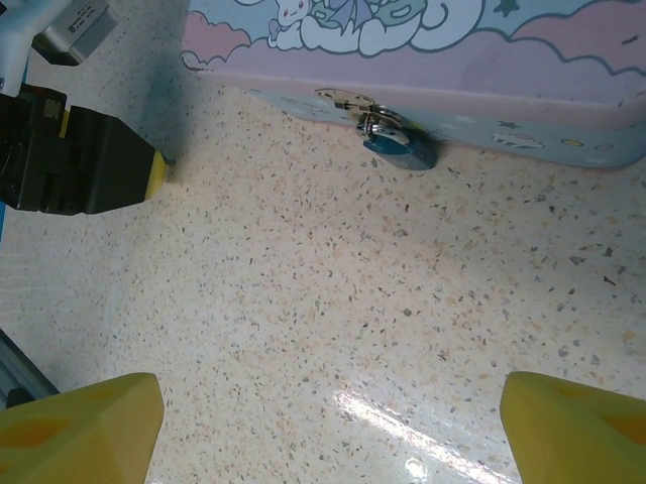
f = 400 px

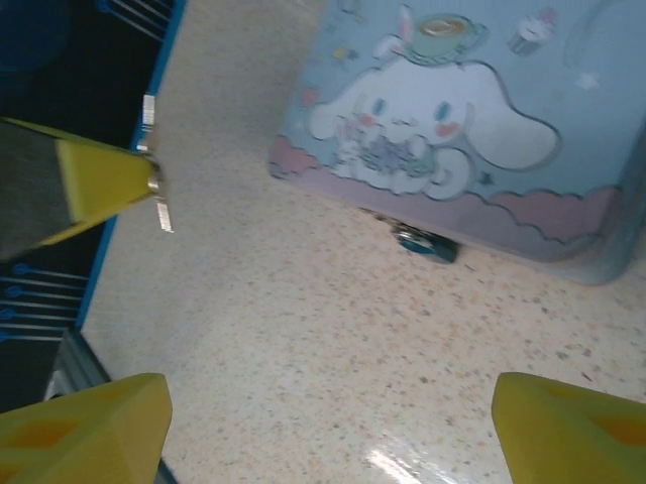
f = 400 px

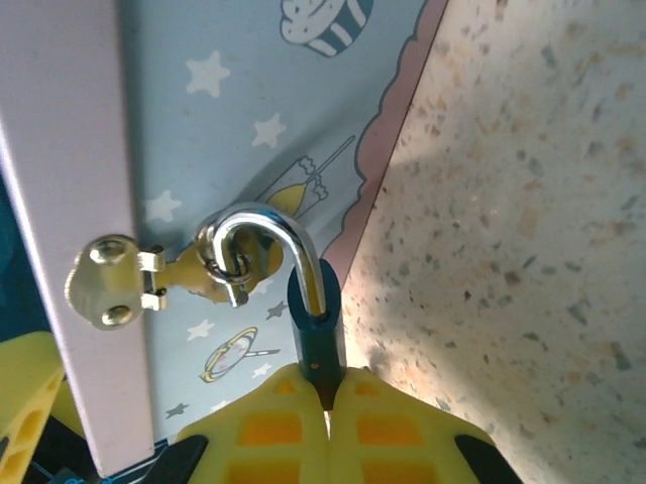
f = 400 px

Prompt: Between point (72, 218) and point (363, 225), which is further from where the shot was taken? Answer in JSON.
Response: {"value": "point (363, 225)"}

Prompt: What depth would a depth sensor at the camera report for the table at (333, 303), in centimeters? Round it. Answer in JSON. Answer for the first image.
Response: {"value_cm": 20}

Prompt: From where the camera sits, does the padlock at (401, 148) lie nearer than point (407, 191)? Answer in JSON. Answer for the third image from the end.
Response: {"value": true}

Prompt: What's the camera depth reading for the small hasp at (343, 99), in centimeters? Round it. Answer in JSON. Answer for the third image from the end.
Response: {"value_cm": 13}

